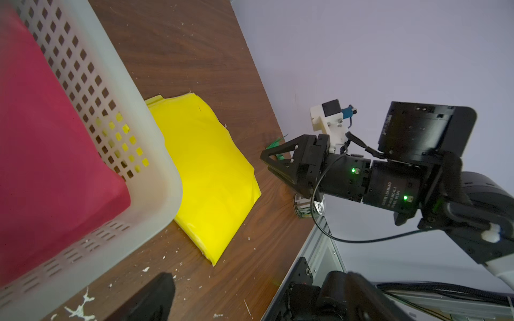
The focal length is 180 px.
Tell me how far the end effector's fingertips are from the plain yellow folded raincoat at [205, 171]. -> I'd put it at 23.1 centimetres.
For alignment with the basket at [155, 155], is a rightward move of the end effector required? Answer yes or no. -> No.
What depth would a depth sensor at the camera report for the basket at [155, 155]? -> Roughly 15.6 centimetres.
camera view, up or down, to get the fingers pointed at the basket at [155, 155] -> Up, toward the basket at [155, 155].
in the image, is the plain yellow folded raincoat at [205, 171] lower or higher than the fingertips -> The plain yellow folded raincoat at [205, 171] is higher in the image.
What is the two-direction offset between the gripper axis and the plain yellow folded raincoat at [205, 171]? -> Shift 8.6 centimetres to the left and 5.2 centimetres down.
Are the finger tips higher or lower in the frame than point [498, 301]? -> The finger tips are higher in the frame.
